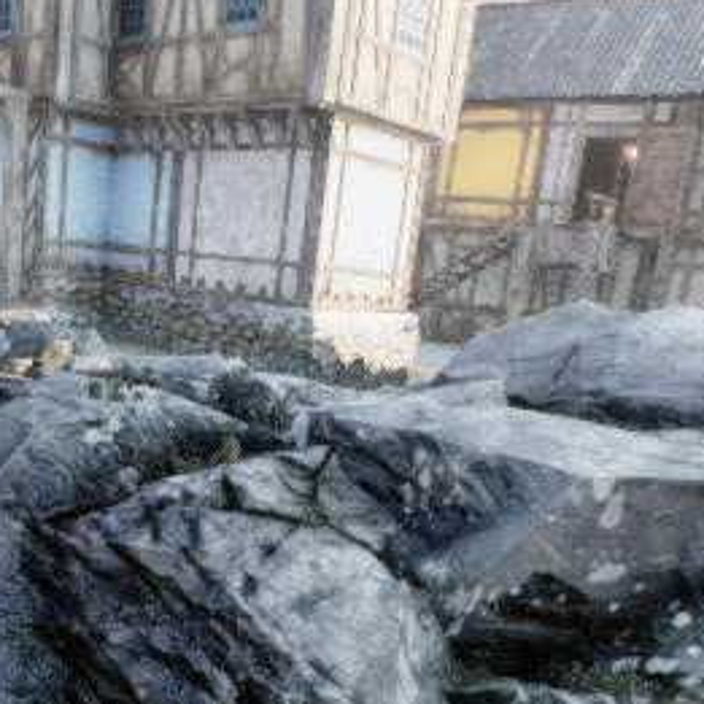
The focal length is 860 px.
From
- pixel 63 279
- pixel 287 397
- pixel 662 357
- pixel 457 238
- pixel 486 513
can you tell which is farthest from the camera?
pixel 457 238

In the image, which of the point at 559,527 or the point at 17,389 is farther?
the point at 17,389

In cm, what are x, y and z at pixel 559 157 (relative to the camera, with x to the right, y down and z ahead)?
(466, -440, 2224)

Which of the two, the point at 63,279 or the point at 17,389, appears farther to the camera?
the point at 63,279

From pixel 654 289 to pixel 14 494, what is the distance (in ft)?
55.1

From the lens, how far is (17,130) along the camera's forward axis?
48.4ft

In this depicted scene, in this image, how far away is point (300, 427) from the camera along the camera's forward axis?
9.08 meters

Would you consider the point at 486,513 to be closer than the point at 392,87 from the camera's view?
Yes

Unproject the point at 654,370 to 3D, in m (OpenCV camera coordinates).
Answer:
(3.62, 0.32, 11.51)

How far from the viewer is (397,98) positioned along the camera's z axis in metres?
14.8

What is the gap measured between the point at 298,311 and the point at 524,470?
19.8 feet

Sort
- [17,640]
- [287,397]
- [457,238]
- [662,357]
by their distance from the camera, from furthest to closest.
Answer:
[457,238] > [662,357] > [287,397] > [17,640]

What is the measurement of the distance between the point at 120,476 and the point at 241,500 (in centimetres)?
134

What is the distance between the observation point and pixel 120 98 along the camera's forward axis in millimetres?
15382

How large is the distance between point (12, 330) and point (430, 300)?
547 inches

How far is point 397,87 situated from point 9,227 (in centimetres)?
695

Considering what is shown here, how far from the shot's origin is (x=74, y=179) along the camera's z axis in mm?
15740

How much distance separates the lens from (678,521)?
920 cm

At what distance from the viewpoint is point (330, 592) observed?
26.1ft

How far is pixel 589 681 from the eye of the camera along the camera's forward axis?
8989 mm

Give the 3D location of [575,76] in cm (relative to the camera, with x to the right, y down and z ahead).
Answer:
(488, -612, 2199)

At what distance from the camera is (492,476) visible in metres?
8.74

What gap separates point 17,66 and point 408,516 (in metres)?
11.2
